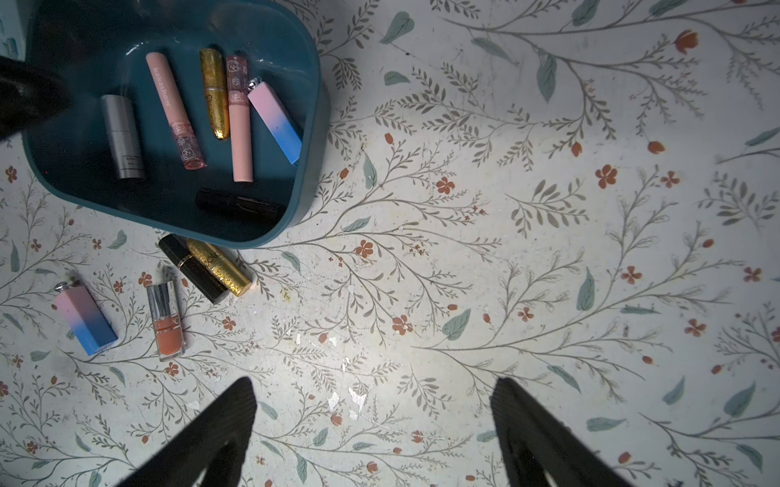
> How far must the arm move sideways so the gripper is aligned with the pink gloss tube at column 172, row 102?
left by 0.192 meters
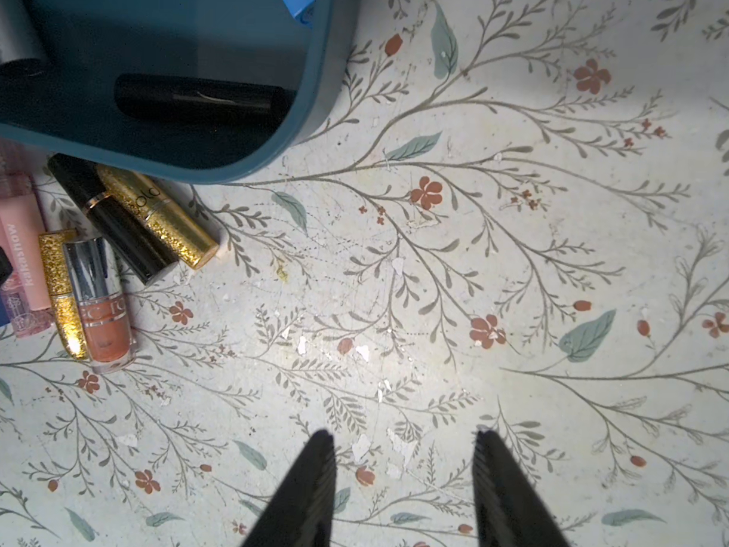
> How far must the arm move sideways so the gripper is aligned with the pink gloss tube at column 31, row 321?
left by 0.230 meters
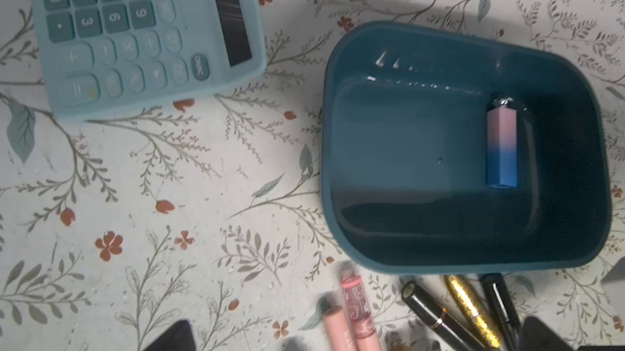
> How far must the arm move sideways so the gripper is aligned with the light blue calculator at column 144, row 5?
left by 0.146 meters
